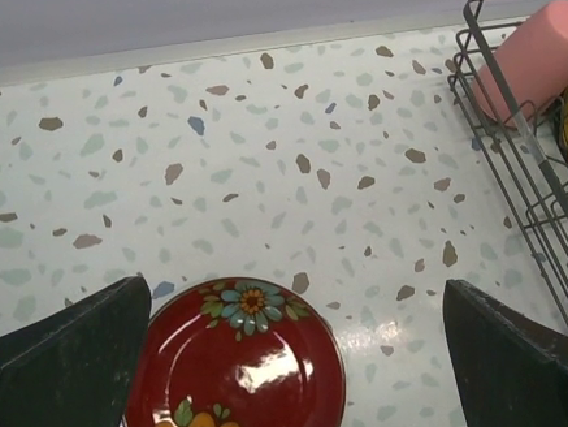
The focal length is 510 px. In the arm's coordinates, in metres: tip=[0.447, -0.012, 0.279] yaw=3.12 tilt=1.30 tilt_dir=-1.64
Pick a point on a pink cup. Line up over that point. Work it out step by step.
Pink cup: at (546, 51)
Spot straight below the gripper: (249, 389)
Gap right in the image ~ 0.225 m
Gap up in the image ~ 0.260 m
Image right, in the arm's axes = (cos(yaw), sin(yaw)) = (cos(3.12), sin(3.12)) = (-1.000, 0.022)
Image up, in the arm's axes = (-sin(yaw), cos(yaw)) = (-0.022, -1.000)
Move = gap right * image right + gap up * image up = 0.225 * (-1.000, 0.022) + 0.260 * (-0.022, -1.000) = (-0.231, -0.255) m
New position = tip + move = (0.447, -0.012) + (-0.231, -0.255) = (0.216, -0.267) m
Distance to move = sqrt((-0.231)**2 + (-0.255)**2) = 0.344 m
Lined up already (within 0.02 m)? 0.344 >= 0.02, so no
